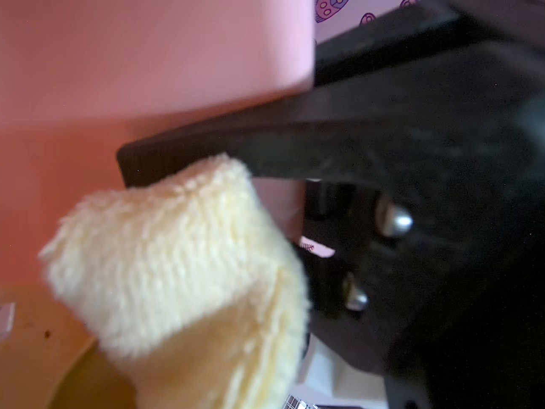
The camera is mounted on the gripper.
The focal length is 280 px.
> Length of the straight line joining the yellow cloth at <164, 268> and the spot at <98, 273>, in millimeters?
Around 12 mm.
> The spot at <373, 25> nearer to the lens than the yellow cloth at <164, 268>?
No.
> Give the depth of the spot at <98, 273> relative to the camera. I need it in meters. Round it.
Around 0.05 m.
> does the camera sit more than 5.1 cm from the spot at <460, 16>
Yes.
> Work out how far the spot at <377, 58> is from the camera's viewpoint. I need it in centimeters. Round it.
Around 7 cm.
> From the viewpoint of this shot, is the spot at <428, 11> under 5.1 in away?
Yes.
